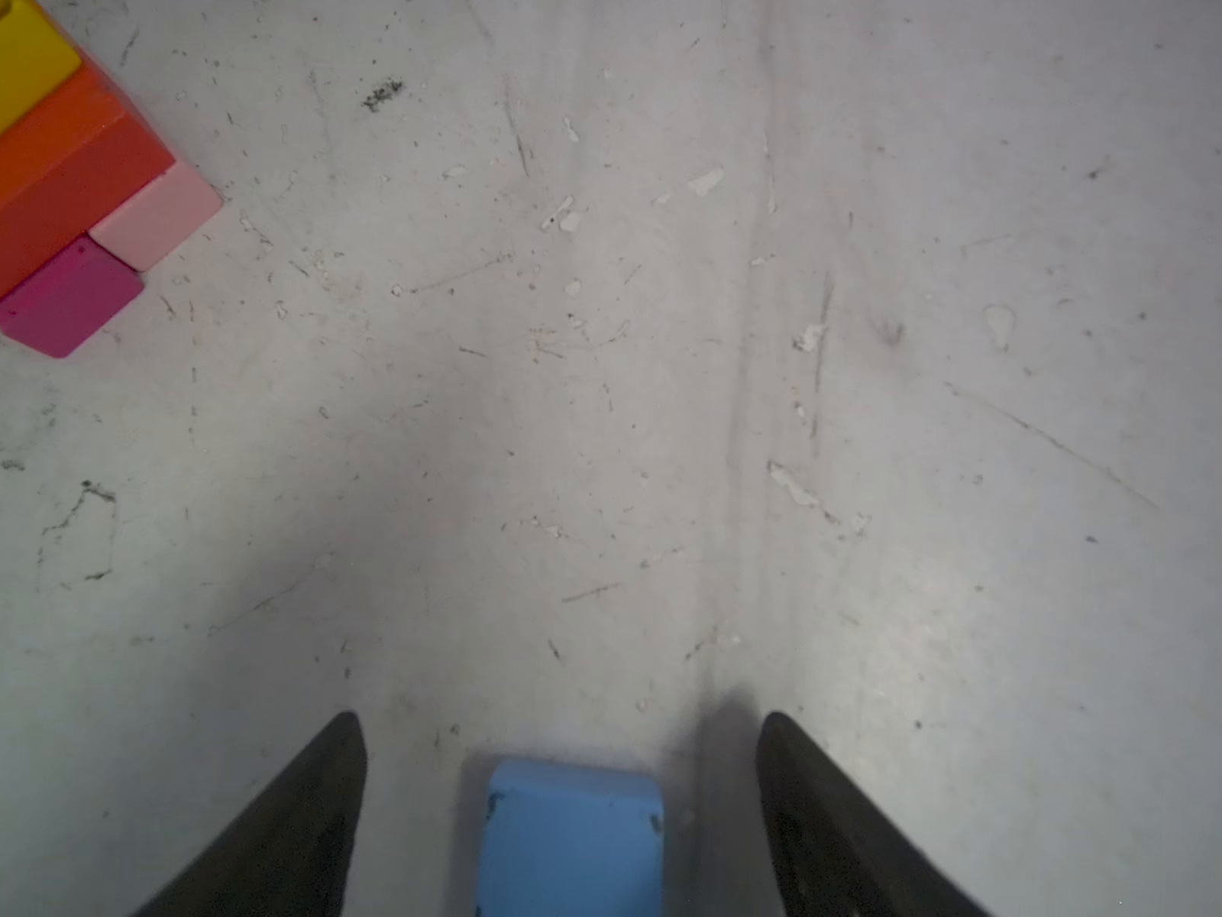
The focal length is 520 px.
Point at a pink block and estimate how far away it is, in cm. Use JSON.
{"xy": [160, 215], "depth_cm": 13.7}
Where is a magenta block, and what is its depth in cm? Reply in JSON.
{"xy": [69, 306], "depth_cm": 13.3}
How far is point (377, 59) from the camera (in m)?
0.16
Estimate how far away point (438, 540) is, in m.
0.12
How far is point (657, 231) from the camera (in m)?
0.13
